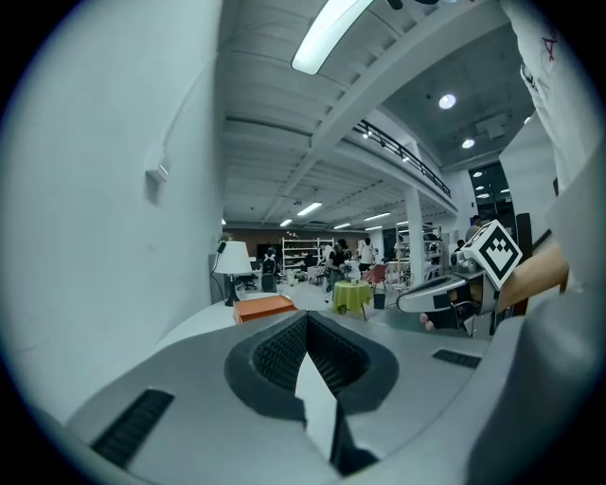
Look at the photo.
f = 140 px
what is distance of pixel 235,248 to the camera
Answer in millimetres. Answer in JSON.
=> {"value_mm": 713}
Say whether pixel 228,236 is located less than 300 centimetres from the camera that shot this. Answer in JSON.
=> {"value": true}
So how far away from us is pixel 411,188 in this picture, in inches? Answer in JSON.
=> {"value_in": 105.6}
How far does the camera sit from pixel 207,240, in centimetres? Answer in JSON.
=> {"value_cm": 114.5}
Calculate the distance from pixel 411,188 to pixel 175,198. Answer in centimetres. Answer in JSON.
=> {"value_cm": 380.3}
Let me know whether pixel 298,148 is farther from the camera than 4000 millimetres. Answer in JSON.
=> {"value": false}
